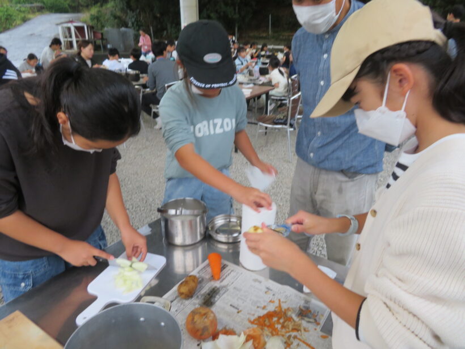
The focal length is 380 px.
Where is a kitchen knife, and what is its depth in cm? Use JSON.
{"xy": [116, 264], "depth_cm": 112.5}
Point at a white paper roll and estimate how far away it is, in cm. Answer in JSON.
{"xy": [246, 226], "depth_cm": 111.3}
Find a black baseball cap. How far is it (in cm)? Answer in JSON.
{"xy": [206, 54], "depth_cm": 127.9}
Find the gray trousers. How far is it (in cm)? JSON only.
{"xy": [331, 202], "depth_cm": 153.1}
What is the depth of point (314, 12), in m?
1.318
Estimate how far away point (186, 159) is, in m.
1.334
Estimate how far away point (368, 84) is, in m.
0.829
